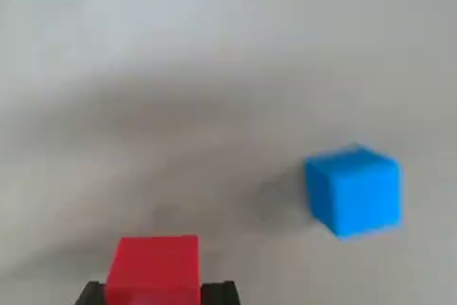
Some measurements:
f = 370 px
The estimated width of the blue magnetic block @ (352, 190) is 2.0 in.
Between the blue magnetic block @ (352, 190) and the red magnetic block @ (155, 291), the one that lies farther from the camera is the blue magnetic block.
